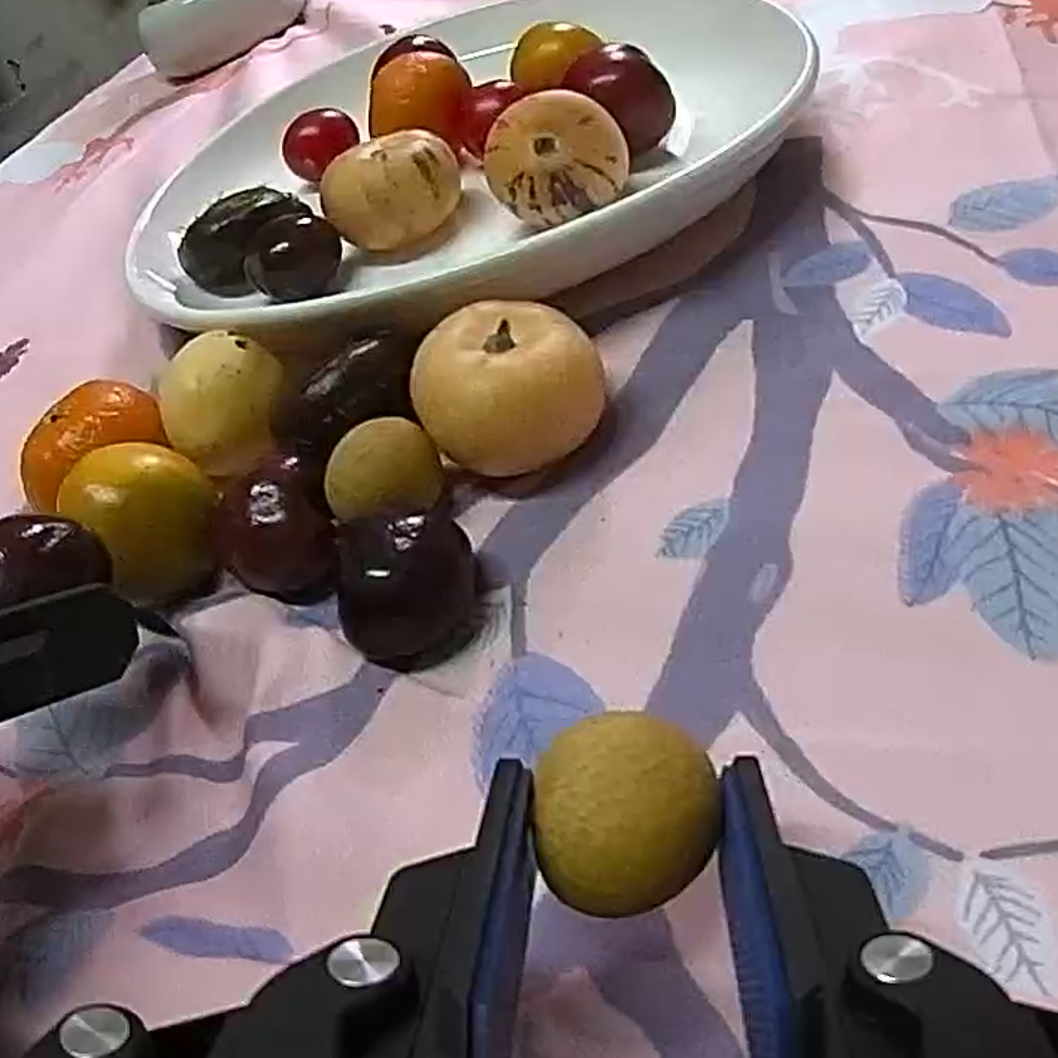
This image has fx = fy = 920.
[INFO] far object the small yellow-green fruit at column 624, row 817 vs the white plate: the white plate
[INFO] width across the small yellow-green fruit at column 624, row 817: 1in
